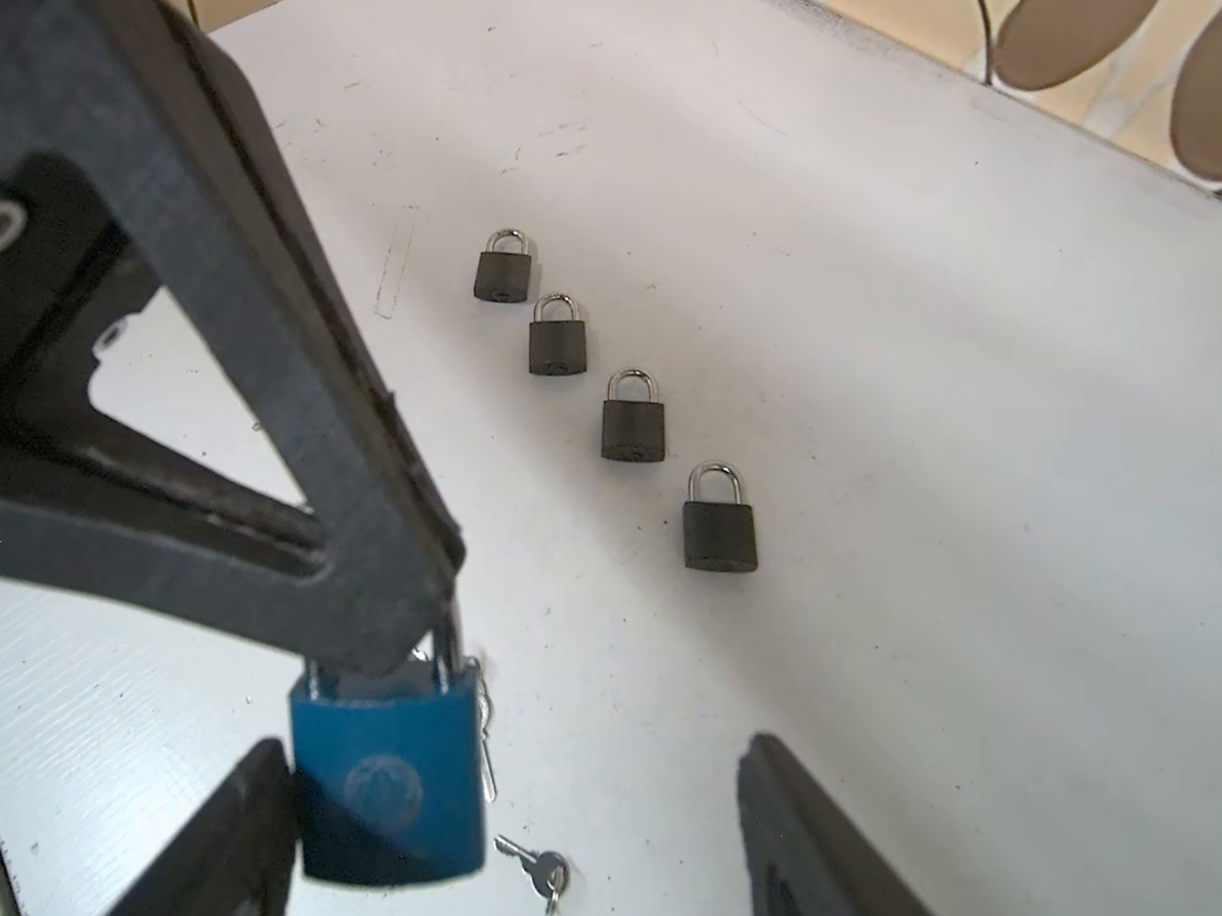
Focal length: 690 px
(1) Suppose a radar at the camera lens pinged once. Would the echo off the smallest padlock seen at (559, 345) arrive after the echo off the blue padlock seen at (388, 734)?
Solution: Yes
(2) If pixels are streamed from the bottom row upward, does the smallest padlock seen at (559, 345) arrive before the small silver key seen at (544, 866)?
Solution: No
(3) In standard image coordinates, is the x value of the blue padlock seen at (388, 734) greater than half the image width?
Solution: No
